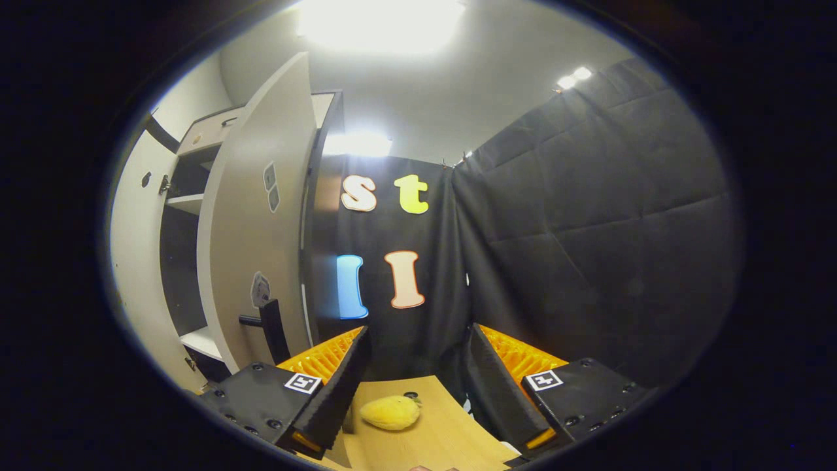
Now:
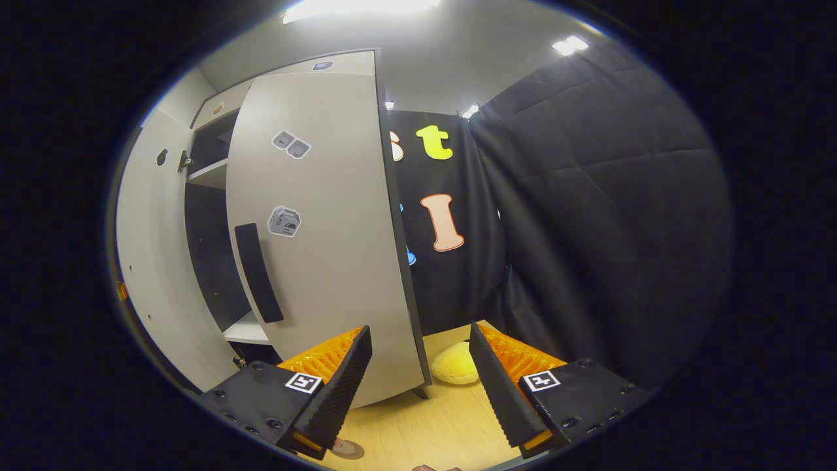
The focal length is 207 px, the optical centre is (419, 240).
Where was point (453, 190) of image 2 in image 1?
[422, 247]
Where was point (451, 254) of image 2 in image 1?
[409, 311]
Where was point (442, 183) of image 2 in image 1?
[411, 239]
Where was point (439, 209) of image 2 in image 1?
[402, 266]
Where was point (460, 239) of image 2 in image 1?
[421, 298]
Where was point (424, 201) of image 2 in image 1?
[388, 257]
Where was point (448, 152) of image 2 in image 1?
[424, 205]
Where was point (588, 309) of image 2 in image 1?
hidden
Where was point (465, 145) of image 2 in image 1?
[444, 199]
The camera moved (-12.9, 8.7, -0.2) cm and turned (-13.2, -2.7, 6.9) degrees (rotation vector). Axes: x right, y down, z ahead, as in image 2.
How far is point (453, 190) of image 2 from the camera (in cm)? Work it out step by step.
In image 1: (422, 247)
Lens distortion: too large to triangulate
Estimated depth ~ 108.1 cm
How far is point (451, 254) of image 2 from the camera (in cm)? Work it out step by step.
In image 1: (409, 311)
Lens distortion: too large to triangulate
Estimated depth ~ 102.2 cm
